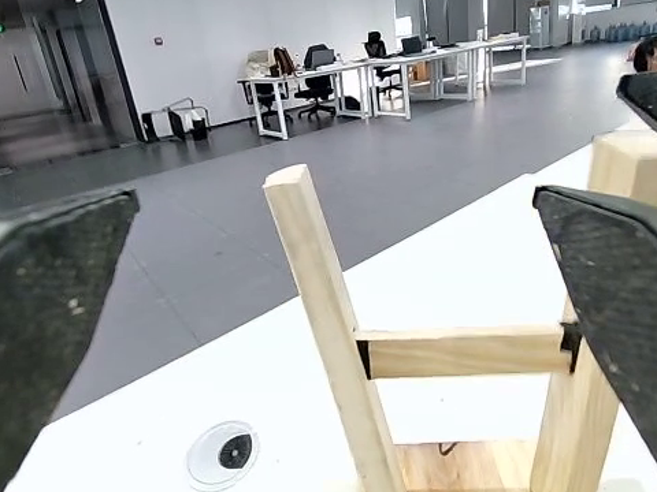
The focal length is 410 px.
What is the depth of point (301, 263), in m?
0.175
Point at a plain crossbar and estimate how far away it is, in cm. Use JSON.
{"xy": [463, 351], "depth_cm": 19.5}
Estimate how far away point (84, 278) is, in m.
0.077
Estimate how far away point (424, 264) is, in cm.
59.7
